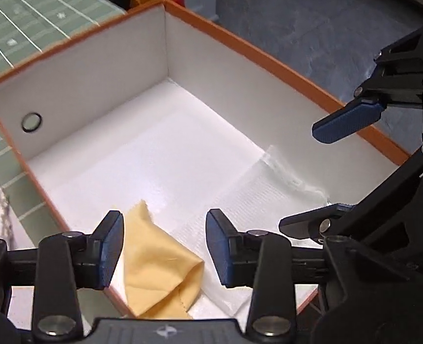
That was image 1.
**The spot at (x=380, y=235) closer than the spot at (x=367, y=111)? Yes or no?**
yes

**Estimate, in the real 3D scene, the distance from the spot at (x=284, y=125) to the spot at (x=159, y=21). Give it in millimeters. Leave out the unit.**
177

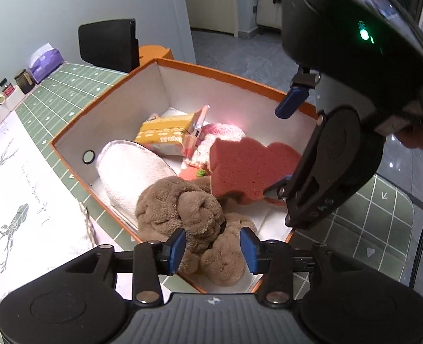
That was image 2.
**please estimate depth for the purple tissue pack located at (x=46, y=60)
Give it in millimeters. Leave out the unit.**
636

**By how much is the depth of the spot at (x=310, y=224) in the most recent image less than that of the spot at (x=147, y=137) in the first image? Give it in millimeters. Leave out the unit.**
257

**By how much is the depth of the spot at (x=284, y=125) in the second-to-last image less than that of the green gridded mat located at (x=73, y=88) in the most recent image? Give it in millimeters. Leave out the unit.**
202

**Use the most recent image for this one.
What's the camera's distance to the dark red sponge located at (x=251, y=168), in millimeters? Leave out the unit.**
241

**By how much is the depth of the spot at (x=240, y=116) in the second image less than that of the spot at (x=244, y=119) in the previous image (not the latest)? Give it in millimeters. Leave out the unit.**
69

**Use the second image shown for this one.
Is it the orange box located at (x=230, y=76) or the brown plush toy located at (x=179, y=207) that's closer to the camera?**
brown plush toy

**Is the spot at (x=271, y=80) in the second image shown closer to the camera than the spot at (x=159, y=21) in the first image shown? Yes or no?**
no

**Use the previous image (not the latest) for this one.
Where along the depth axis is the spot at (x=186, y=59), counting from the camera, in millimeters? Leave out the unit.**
398

